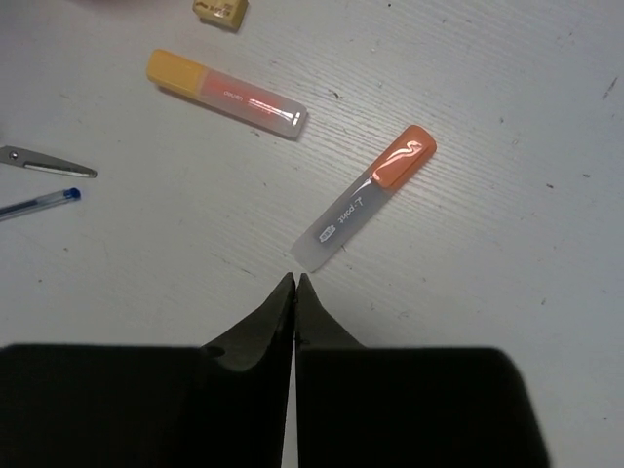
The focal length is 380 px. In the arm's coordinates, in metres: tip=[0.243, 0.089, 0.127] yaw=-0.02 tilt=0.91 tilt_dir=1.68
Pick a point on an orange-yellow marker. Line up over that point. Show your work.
Orange-yellow marker: pixel (414, 146)
Going straight down, the gripper lands at: (331, 266)
Offset right in the picture: about 0.053 m
Offset up in the picture: about 0.076 m
Picture right, in the arm's axes = (cos(yaw), sin(yaw)) = (cos(-0.02), sin(-0.02)) = (1.000, -0.020)
Picture up, in the arm's axes = (-sin(yaw), cos(yaw)) = (0.020, 1.000)
Move = offset right * picture right + offset up * picture up = 0.053 * (1.000, -0.020) + 0.076 * (0.020, 1.000) = (0.055, 0.075) m
Target = tip + move = (0.243, 0.089) + (0.055, 0.075) = (0.298, 0.164) m
Distance to move = sqrt(0.055^2 + 0.075^2) = 0.093 m
Already lined up (within 0.02 m)? 0.093 >= 0.02, so no
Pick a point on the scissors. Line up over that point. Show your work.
Scissors: pixel (14, 156)
Going straight down, the gripper lands at: (331, 266)
Offset right in the picture: about -0.255 m
Offset up in the picture: about 0.084 m
Picture right, in the arm's axes = (cos(yaw), sin(yaw)) = (cos(-0.02), sin(-0.02)) = (1.000, -0.020)
Picture up, in the arm's axes = (-sin(yaw), cos(yaw)) = (0.020, 1.000)
Move = offset right * picture right + offset up * picture up = -0.255 * (1.000, -0.020) + 0.084 * (0.020, 1.000) = (-0.253, 0.089) m
Target = tip + move = (0.243, 0.089) + (-0.253, 0.089) = (-0.010, 0.178) m
Distance to move = sqrt((-0.253)^2 + 0.089^2) = 0.268 m
Already lined up (within 0.02 m)? 0.268 >= 0.02, so no
